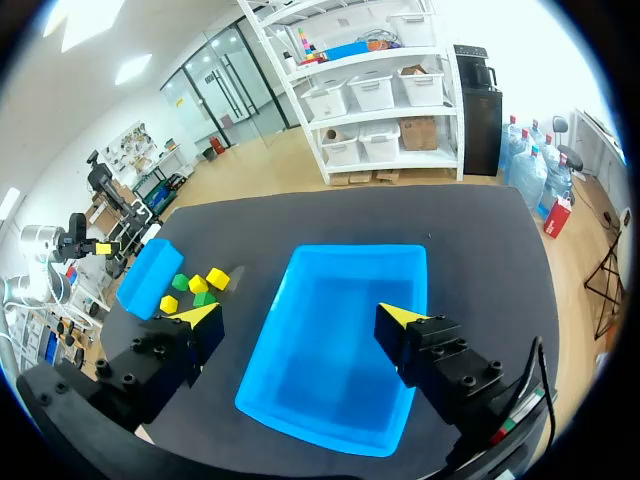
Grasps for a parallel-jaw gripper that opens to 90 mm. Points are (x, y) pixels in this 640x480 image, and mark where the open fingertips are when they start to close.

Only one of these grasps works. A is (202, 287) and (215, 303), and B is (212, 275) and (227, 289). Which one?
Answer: B

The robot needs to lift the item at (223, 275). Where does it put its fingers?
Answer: [[215, 294], [224, 269]]

